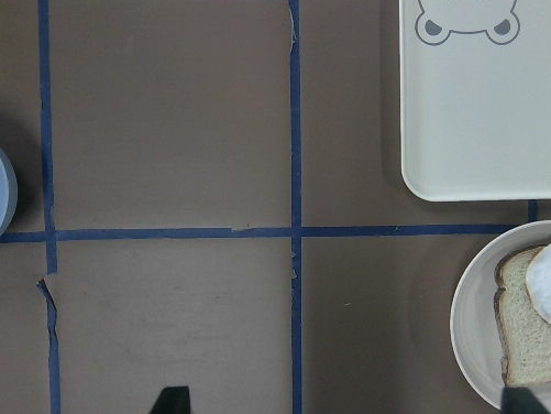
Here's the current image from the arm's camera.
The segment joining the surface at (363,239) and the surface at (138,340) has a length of 0.244 metres.
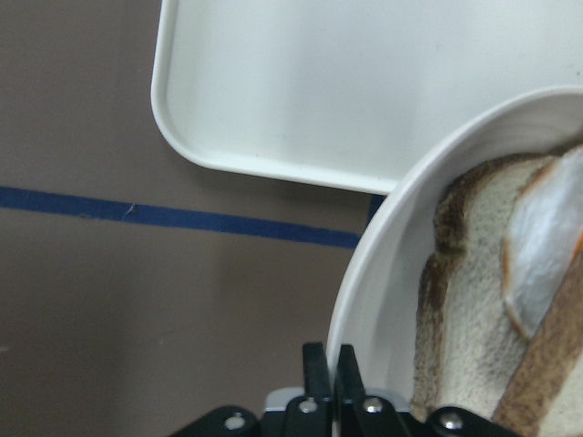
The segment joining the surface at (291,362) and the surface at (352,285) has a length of 0.118 metres.
